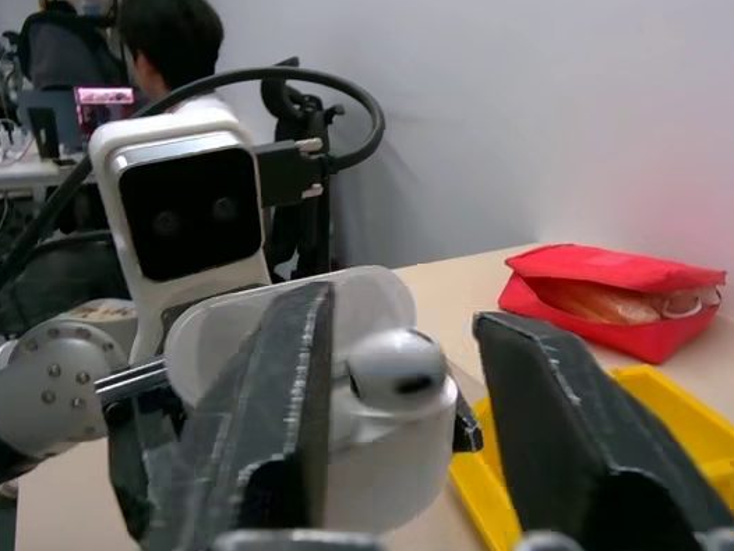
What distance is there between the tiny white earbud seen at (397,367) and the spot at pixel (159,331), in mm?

100 millimetres

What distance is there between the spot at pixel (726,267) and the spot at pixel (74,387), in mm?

740 millimetres

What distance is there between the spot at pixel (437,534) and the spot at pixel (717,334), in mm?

487 millimetres

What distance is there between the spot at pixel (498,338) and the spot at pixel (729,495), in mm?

317 millimetres

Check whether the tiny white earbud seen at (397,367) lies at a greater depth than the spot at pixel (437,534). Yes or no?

no

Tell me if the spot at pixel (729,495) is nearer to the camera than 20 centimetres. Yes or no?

no

